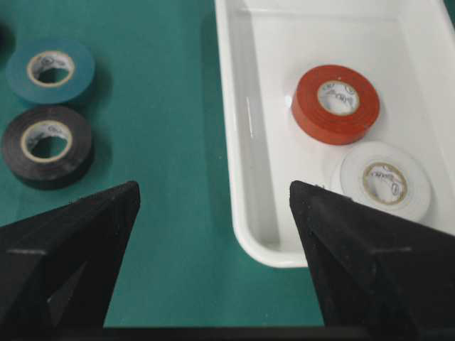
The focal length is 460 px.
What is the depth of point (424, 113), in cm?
42.1
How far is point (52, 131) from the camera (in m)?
0.358
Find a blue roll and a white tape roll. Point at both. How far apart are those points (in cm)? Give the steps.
Blue roll: at (40, 56), depth: about 37.8 cm
White tape roll: at (381, 177), depth: about 36.8 cm
Offset in the image plane: about 29.4 cm
Depth offset = 37.8 - 36.8 = 1.0 cm
Distance = sqrt(offset in the image plane^2 + depth offset^2) = sqrt(29.4^2 + 1.0^2) = 29.4 cm
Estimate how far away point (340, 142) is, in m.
0.386
